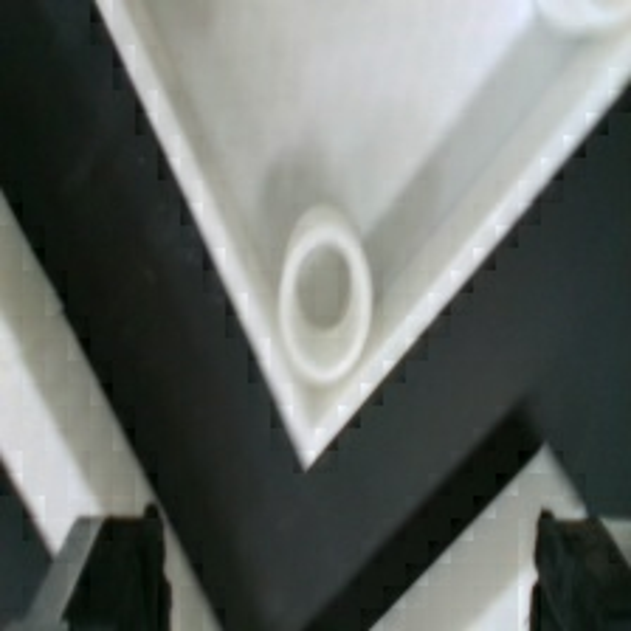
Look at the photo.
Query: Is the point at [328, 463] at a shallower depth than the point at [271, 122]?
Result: Nope
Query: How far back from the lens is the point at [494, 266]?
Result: Approximately 18.7 centimetres.
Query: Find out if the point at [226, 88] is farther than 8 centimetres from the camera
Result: Yep
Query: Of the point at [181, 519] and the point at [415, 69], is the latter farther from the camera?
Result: Nope
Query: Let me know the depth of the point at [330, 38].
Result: 16.8 centimetres from the camera.
